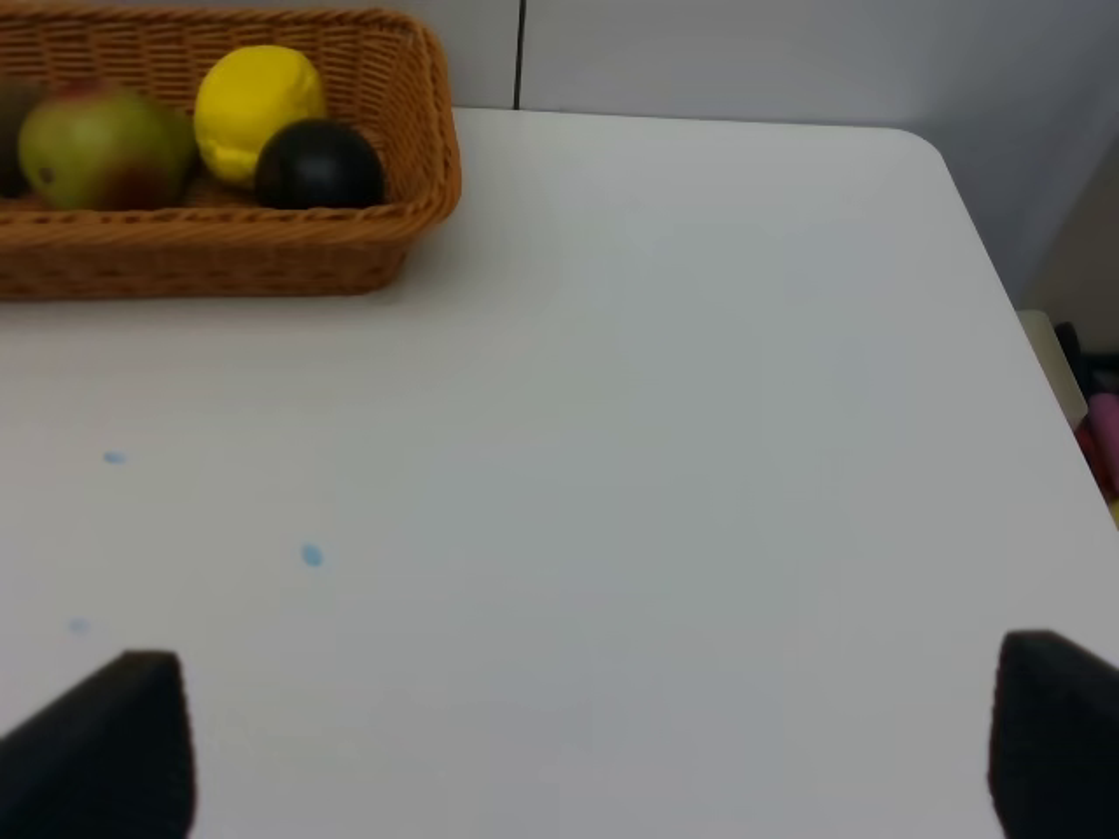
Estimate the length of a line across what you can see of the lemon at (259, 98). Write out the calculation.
Actual size ≈ 7.5 cm
Opposite edges: (201, 155), (305, 56)
Apparent size = sqrt((305 - 201)^2 + (155 - 56)^2) = 144 px
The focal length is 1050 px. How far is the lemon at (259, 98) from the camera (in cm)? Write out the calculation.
Depth = focal length * actual size / apparent size = 1050 * 7.5 / 144 = 54.7 cm
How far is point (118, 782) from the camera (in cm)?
10.2
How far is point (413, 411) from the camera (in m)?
0.503
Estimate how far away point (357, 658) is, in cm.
41.4
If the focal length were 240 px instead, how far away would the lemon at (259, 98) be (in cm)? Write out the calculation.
Depth = focal length * actual size / apparent size = 240 * 7.5 / 144 = 12.5 cm
